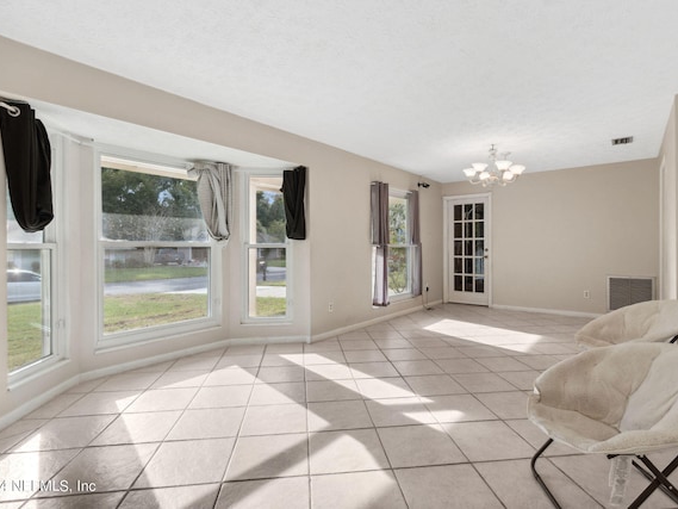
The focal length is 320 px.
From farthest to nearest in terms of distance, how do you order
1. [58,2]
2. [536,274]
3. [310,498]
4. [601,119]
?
[536,274], [601,119], [58,2], [310,498]

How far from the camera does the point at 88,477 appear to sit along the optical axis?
5.54 feet

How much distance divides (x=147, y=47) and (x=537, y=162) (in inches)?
209

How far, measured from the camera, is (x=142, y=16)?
6.19ft

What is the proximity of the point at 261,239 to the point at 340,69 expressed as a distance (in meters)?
2.29

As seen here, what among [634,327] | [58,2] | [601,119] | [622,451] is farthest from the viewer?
[601,119]

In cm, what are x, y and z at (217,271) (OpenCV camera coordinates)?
(-146, 20, 385)

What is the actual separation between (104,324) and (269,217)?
6.70ft

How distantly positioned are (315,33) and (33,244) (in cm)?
266

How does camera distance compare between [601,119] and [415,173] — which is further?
[415,173]

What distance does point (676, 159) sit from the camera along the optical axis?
2.75 metres

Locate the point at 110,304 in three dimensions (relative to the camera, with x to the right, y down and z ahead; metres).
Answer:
(-2.21, 0.49, 3.12)

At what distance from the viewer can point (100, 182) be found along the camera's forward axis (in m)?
3.06

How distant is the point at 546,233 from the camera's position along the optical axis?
5.55 meters

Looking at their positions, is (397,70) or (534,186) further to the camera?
(534,186)

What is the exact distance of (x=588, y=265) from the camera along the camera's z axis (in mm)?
5190

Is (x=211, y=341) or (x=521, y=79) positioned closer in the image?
(x=521, y=79)

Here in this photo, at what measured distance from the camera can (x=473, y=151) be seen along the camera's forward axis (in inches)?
174

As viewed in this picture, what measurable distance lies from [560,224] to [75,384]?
6869 mm

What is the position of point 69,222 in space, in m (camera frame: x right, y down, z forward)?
(-2.34, -0.28, 2.82)

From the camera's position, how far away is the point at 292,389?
2.69 m

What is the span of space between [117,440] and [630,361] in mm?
2908

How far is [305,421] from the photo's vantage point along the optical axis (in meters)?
2.19
